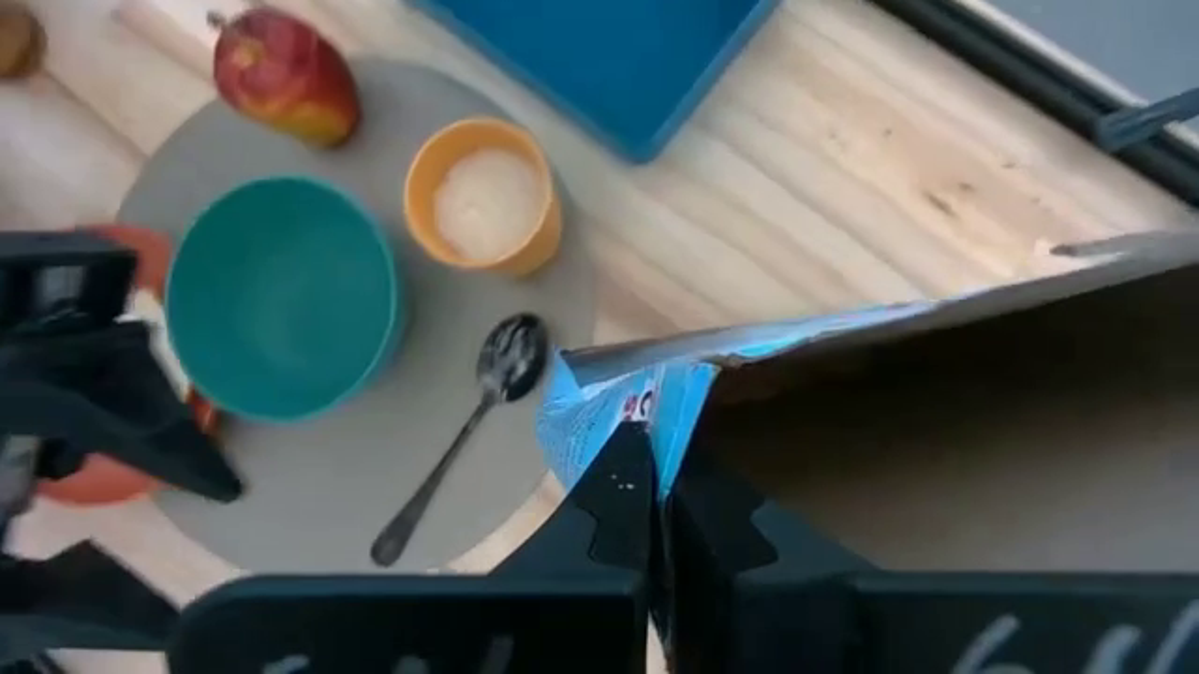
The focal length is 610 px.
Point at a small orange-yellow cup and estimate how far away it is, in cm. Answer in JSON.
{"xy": [476, 133], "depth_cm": 33.3}
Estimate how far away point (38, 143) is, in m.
0.48
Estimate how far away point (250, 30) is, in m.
0.36
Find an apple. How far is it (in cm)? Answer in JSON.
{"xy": [281, 72], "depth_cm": 36.7}
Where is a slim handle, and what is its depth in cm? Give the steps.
Pixel: (394, 540)
Edge pixels: (377, 564), (490, 394)
Span in pixels = sqrt((490 - 377)^2 + (564 - 394)^2) = 204 px
Real span: about 14.3 cm
Depth = focal length * real span / span in pixels = 610 * 14.3 / 204 = 42.8 cm
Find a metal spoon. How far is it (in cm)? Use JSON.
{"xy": [514, 354], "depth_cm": 39.6}
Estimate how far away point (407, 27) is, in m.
0.44
